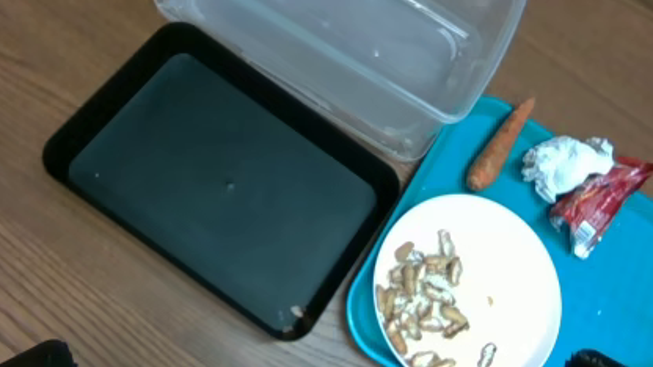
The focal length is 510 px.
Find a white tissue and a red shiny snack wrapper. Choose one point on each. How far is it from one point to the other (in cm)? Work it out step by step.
White tissue: at (562, 162), depth: about 51.1 cm
Red shiny snack wrapper: at (587, 209), depth: about 51.4 cm
Offset in the image plane: about 5.5 cm
Depth offset = 51.4 - 51.1 = 0.3 cm
Distance = sqrt(offset in the image plane^2 + depth offset^2) = sqrt(5.5^2 + 0.3^2) = 5.5 cm
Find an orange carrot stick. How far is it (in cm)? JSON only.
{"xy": [485, 170], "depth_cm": 50.5}
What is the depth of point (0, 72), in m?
0.464
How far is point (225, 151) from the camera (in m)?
0.482
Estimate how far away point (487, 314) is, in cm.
48.2
